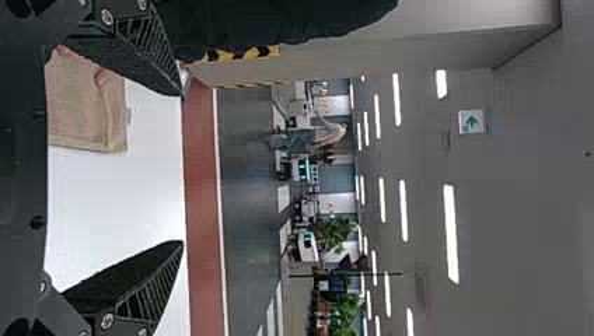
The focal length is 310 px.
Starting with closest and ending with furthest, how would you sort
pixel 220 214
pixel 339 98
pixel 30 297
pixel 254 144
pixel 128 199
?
pixel 30 297 < pixel 128 199 < pixel 220 214 < pixel 254 144 < pixel 339 98

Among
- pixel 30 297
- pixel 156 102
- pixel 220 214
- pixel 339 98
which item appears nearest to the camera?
pixel 30 297

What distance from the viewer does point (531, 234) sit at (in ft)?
7.941

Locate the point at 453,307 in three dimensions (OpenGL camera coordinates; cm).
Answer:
(205.1, -190.5, -408.1)

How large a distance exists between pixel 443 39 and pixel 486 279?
251.0 cm

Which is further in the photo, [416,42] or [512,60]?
[512,60]

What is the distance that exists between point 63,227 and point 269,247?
5.251 meters

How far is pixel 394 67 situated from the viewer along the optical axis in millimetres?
2658

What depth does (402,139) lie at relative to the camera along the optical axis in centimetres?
615.3

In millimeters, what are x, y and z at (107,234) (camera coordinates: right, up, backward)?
(-252, -88, -391)

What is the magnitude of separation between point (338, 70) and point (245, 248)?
8.317ft

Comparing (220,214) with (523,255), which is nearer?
(523,255)

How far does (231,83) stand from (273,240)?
370.0 cm

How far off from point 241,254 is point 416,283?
3615 millimetres

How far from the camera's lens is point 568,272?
2.069 metres

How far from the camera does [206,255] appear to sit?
9.181 ft

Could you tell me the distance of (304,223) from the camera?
845.4 cm

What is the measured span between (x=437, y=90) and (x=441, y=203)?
5.164ft

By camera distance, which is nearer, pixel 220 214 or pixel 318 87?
pixel 220 214

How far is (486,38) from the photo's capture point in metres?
2.156

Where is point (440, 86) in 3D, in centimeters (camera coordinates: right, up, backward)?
(181.8, 105.6, -396.1)

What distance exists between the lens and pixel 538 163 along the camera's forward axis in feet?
7.487

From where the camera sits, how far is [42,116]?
0.104 metres
